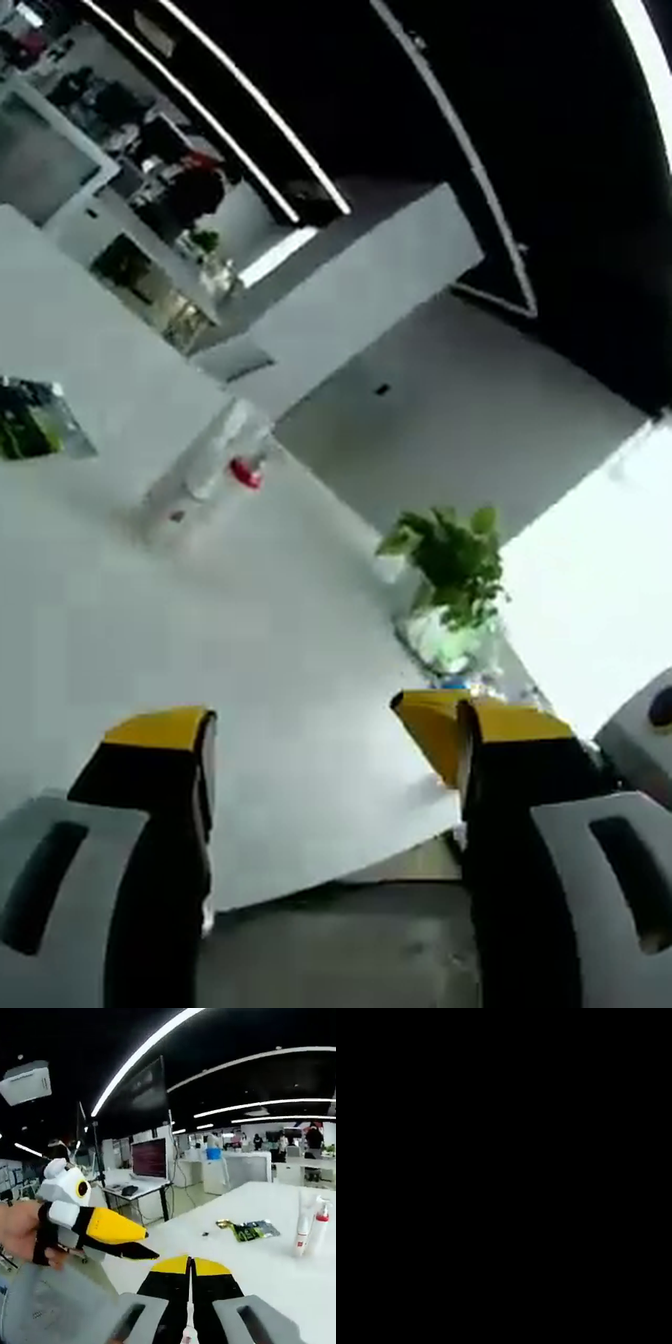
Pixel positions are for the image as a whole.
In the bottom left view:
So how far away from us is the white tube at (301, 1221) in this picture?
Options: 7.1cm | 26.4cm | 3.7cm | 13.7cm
26.4cm
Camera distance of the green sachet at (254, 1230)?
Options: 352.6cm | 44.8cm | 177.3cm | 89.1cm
44.8cm
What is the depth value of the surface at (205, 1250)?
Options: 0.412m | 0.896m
0.412m
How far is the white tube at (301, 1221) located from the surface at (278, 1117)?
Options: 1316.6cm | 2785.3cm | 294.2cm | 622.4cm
622.4cm
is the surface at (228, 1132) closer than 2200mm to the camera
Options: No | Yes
No
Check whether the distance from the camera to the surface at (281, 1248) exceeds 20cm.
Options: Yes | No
Yes
